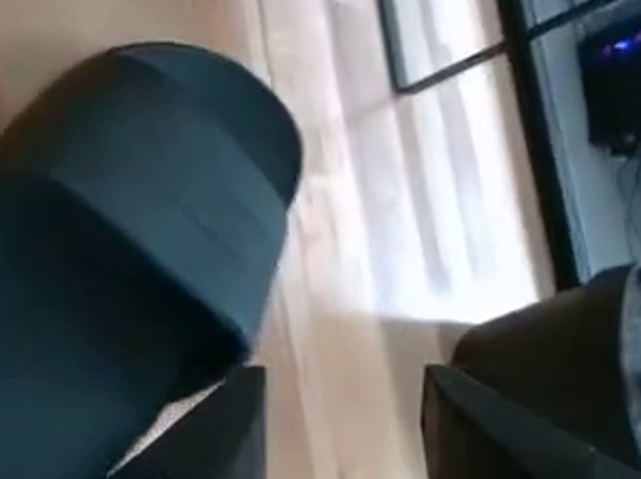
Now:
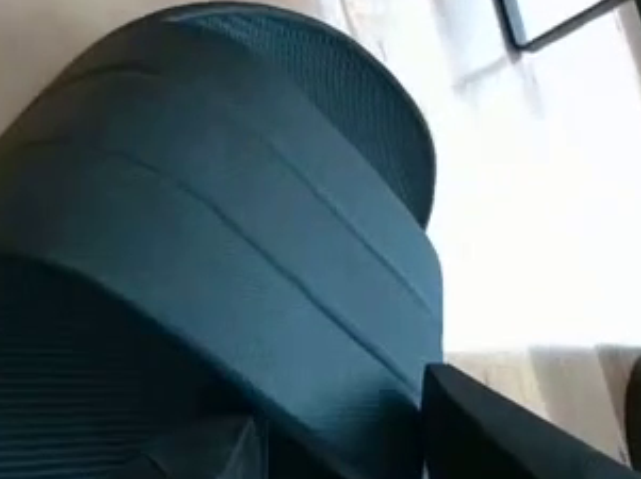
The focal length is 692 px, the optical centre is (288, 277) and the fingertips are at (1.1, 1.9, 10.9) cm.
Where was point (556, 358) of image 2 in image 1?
[399, 325]
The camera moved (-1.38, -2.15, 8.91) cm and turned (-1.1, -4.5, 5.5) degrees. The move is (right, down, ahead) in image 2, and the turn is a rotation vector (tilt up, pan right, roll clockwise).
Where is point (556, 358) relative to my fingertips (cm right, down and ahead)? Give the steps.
Same point in image 1: (399, 325)
Lens distortion: small
Without the rotation = (399, 325) rotated by (1.1, 4.5, -5.5) degrees = (459, 299)
Disparity in x = 459 - 556 = -97 px
Pixels from centre = 459 - 288 = 171 px
Depth = (focal length * move right - pixels from centre * move ahead) / disparity = (692 * (-1.38) - 171 * 8.91) / (-97) = (-954.96 - 1523.61) / (-97) = -2478.57 / (-97) = 25.6 cm
Right of the camera = (x - centre x) * depth / focal length = (556 - 288) * 25.6 / 692 = 9.9 cm
Down from the camera = (y - centre y) * depth / focal length = (358 - 277) * 25.6 / 692 = 3.0 cm
From the fingertips = (right, down, depth) - fingertips = (9.9, 3.0, 25.6) - (1.1, 1.9, 10.9) = (8.8, 1.1, 14.7) cm
Between the fingers? no
